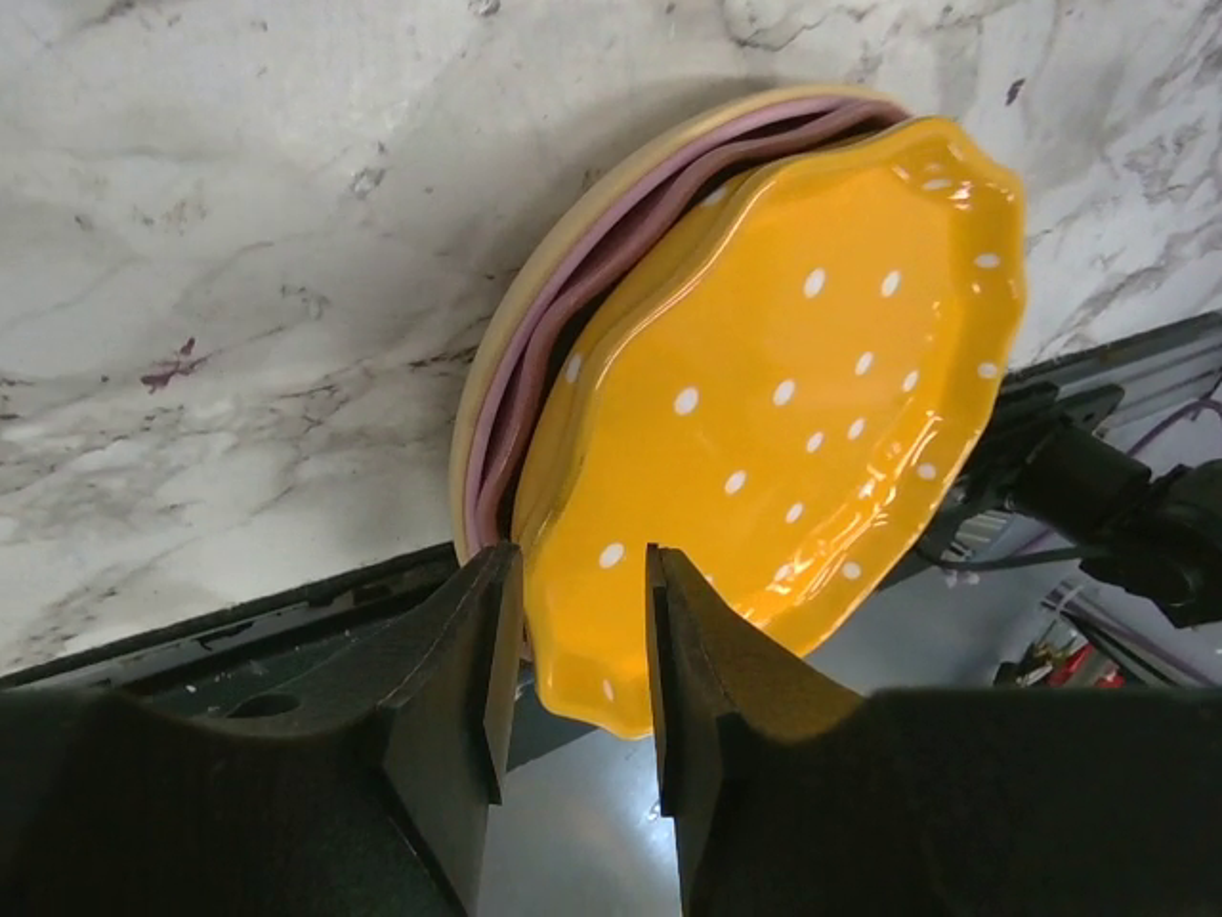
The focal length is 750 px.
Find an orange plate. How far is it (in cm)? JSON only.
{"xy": [770, 405], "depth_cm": 21.5}
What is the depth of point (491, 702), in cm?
11.9
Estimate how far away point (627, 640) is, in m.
0.234
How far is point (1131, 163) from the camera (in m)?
0.356
